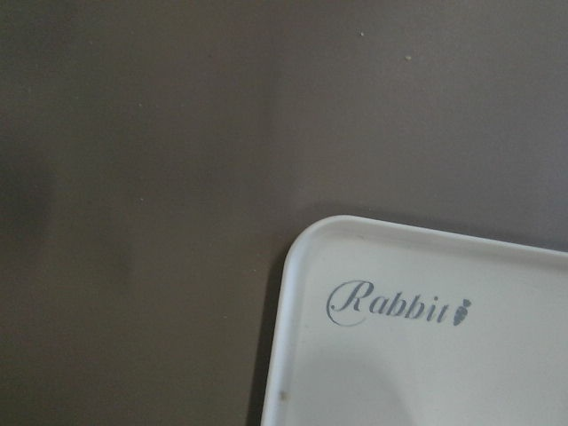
What is the depth value of pixel (508,289), in centimeters?
25.5
How far is pixel (162,171) from me, looking through this camera, in centimeters?
23.6
How far from the camera would you say pixel (210,71) is, in centimeters?
24.1
